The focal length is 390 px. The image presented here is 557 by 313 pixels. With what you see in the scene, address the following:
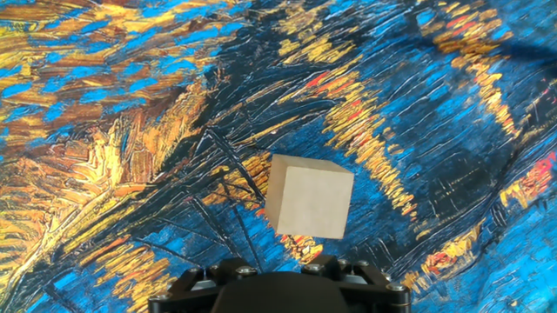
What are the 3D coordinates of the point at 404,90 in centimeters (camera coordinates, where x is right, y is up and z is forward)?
(12.2, 7.1, 39.3)

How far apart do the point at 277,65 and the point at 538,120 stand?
0.30 metres

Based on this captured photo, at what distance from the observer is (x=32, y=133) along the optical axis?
12.79 inches

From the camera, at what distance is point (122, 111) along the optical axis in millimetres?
338

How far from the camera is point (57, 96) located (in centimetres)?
32.4

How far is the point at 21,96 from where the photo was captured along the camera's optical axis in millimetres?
318

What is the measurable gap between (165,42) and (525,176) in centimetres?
40.7

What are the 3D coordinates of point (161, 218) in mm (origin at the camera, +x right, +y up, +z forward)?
(-111, -52, 362)

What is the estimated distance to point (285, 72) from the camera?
1.191ft

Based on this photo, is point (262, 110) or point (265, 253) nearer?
point (262, 110)

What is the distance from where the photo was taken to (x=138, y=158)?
348 millimetres

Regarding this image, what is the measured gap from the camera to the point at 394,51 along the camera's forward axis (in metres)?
0.38

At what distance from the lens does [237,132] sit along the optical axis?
0.36 m

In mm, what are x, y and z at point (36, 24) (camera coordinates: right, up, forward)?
(-194, 109, 311)

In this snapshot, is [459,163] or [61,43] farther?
[459,163]

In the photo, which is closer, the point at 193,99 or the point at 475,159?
the point at 193,99

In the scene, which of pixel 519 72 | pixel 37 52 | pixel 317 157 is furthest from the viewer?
pixel 519 72

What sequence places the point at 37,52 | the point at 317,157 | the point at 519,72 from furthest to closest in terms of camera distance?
the point at 519,72 > the point at 317,157 > the point at 37,52

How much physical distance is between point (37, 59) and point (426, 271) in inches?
16.84

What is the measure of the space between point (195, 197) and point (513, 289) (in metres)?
0.39

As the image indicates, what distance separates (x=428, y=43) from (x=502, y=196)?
195 millimetres

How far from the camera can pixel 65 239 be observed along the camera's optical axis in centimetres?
34.6

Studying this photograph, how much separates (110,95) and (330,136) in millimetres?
201
